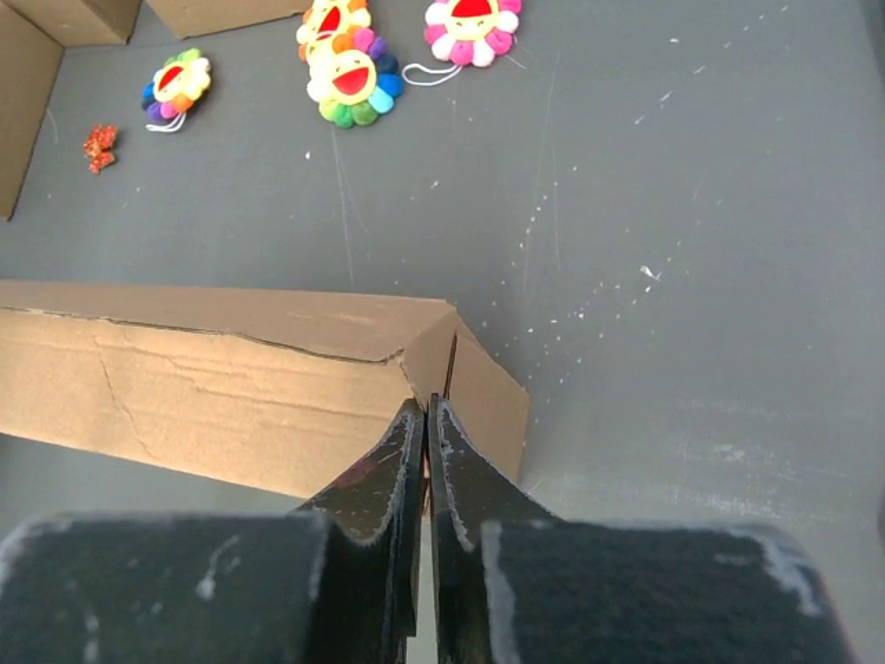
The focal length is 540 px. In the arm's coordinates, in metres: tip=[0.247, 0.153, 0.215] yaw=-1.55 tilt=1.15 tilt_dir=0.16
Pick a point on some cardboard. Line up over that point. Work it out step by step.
Cardboard: at (253, 388)
Going straight down, the gripper lands at: (527, 446)
Gap right in the picture ≈ -0.071 m
Gap up in the picture ≈ 0.012 m
Picture right, in the arm's axes = (cos(yaw), sin(yaw)) = (cos(-1.55), sin(-1.55)) = (0.021, -1.000)
Picture up, in the arm's axes = (-sin(yaw), cos(yaw)) = (1.000, 0.021)
Move = gap right × picture right + gap up × picture up = -0.071 × (0.021, -1.000) + 0.012 × (1.000, 0.021) = (0.011, 0.071) m
New position = tip + move = (0.247, 0.153) + (0.011, 0.071) = (0.258, 0.224) m
Length of the move = √(0.011² + 0.071²) = 0.072 m
Lined up before moving (within 0.02 m)? 0.072 ≥ 0.02, so no
